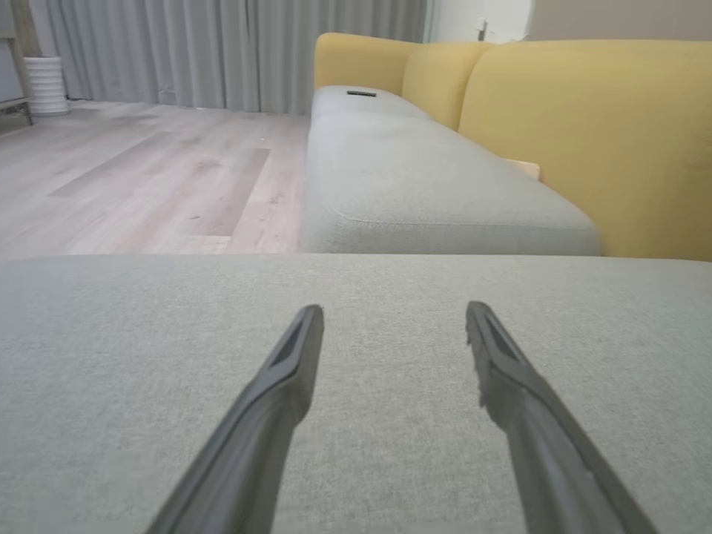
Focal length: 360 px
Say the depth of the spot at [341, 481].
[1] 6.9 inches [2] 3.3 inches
[1]
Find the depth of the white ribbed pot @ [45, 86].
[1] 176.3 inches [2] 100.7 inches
[2]
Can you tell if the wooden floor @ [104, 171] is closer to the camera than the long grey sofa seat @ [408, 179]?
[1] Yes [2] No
[2]
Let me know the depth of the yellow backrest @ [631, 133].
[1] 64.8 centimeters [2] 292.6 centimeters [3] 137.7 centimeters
[1]
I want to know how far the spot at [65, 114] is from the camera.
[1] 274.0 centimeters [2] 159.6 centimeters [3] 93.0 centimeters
[1]
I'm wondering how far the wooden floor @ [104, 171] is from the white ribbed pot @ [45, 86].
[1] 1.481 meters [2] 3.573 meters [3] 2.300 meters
[1]
